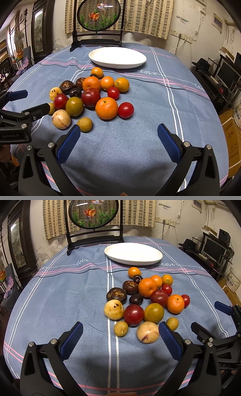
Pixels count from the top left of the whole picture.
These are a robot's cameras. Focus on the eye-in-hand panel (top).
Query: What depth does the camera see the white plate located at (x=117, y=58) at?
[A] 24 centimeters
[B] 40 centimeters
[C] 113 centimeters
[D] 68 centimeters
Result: B
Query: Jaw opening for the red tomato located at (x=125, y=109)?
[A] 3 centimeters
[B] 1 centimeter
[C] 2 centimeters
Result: A
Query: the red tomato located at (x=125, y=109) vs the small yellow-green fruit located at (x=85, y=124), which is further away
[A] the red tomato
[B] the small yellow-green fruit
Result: A
